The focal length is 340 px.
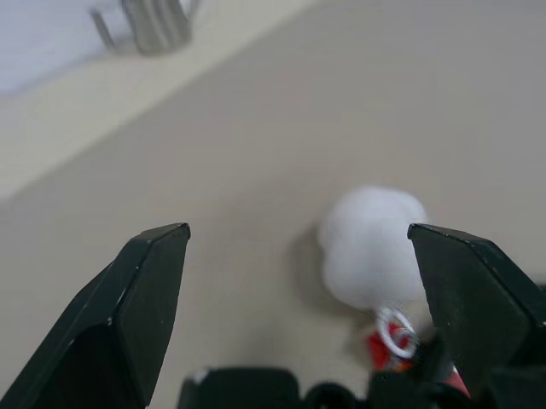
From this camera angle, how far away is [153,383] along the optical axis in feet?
0.24

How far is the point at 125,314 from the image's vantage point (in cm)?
6.2

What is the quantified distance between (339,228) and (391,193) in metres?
0.04

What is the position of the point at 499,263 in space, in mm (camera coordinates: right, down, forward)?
(47, 12, 70)

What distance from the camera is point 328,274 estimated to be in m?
0.18

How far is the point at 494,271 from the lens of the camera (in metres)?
0.07

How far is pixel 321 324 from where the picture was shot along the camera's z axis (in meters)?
0.17

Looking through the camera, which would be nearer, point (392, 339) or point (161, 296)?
point (161, 296)

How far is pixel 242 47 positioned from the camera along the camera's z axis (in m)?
0.41

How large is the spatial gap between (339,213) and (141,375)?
0.15 meters

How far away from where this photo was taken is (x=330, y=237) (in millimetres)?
195

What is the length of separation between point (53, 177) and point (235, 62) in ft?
0.74

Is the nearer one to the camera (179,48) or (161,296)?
(161,296)

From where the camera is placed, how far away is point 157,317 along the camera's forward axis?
0.246ft

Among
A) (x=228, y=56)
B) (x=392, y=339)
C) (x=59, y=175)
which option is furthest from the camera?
(x=228, y=56)

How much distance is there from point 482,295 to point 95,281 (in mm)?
79

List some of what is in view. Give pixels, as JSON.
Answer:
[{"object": "small ring", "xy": [394, 327]}, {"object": "white fluffy ball", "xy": [371, 250]}]

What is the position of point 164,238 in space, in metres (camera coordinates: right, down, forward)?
(-0.026, 0.008, 0.081)
